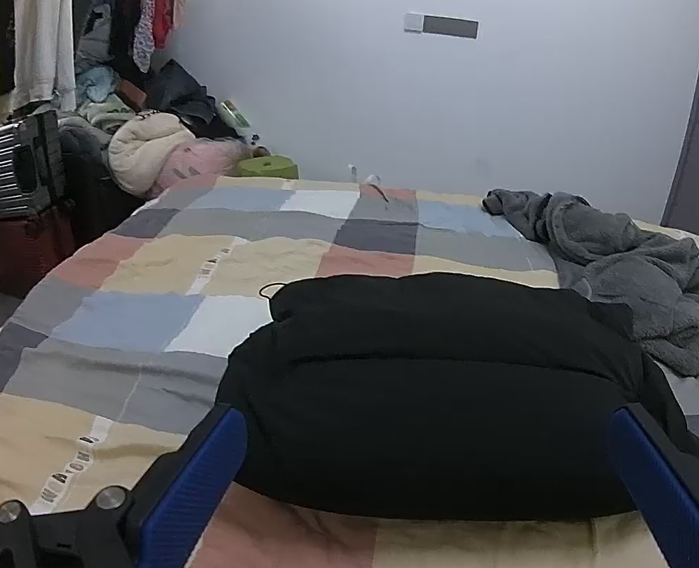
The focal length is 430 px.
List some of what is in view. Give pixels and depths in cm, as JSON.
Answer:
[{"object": "black puffy garment", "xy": [431, 382], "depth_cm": 37.3}, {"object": "checked bedspread", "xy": [166, 270], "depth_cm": 81.0}, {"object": "grey fleece garment", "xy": [634, 270], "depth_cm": 67.4}]

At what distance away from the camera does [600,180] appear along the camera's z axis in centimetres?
190.5

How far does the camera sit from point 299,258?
2.804ft

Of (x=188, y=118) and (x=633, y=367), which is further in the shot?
(x=188, y=118)

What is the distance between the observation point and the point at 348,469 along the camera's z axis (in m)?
0.34

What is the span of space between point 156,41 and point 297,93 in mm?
762

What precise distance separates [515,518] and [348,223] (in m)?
0.78

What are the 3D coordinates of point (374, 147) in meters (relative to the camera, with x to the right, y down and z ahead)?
(0.110, -0.673, 2.043)

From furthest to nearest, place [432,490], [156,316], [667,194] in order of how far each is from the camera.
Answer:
[667,194]
[156,316]
[432,490]

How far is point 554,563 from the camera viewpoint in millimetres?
334

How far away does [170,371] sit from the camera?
22.29 inches

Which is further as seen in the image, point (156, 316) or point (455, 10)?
point (455, 10)

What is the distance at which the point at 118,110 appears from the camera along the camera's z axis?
5.591 ft

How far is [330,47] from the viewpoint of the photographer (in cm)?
183.2

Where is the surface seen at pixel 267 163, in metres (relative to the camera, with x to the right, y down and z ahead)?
(-0.400, -0.562, 1.966)

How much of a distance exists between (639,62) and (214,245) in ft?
6.79

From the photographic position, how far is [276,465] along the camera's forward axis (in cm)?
34.6

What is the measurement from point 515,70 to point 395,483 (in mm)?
1962
